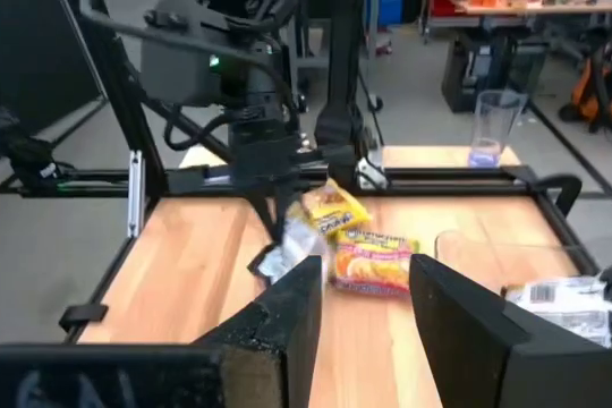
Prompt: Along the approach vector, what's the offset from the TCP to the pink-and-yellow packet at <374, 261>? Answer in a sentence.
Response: Only counting the approach direction, the pink-and-yellow packet at <374, 261> is forward of the fingertip plane by 379 mm.

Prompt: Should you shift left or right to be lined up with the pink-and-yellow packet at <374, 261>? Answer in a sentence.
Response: With respect to the fingers, the pink-and-yellow packet at <374, 261> is located on the right.

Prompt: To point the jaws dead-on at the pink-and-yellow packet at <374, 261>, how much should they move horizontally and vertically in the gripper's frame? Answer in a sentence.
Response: It's 56 mm right and 208 mm down in the gripper's frame.

